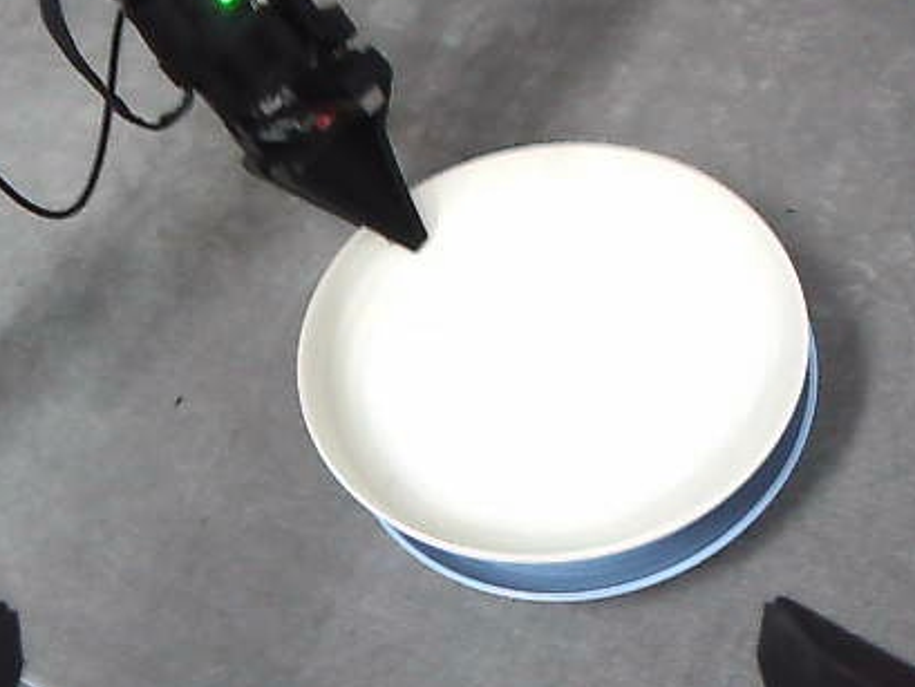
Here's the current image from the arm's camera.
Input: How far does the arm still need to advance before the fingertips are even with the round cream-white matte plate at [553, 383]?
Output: Around 29.9cm forward.
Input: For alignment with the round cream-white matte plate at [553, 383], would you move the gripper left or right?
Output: From what I can see, right.
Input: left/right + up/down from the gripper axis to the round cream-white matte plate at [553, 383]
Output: Move 7.0cm right and 8.1cm down.
